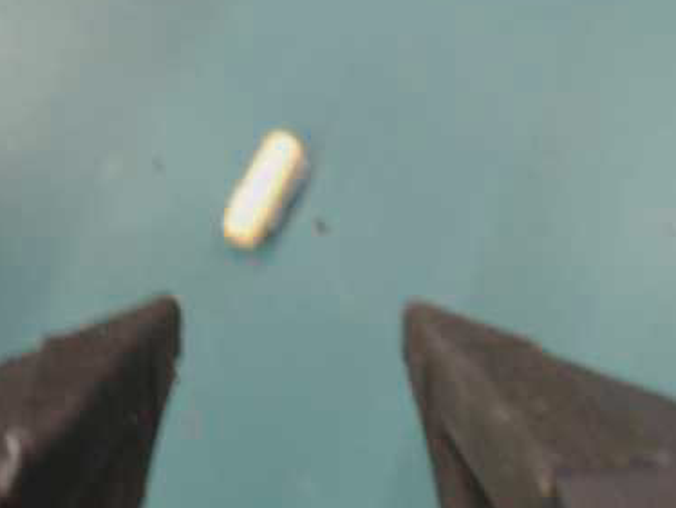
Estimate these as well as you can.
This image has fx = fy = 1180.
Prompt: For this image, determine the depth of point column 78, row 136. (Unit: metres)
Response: roughly 0.246 metres

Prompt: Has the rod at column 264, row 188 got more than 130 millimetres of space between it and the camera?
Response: yes

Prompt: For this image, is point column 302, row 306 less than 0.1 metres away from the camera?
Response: no

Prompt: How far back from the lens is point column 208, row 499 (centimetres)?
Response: roughly 22.1 centimetres

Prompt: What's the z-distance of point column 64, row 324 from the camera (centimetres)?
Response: roughly 23.1 centimetres

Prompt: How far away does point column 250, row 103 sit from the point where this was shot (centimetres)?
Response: roughly 25.1 centimetres

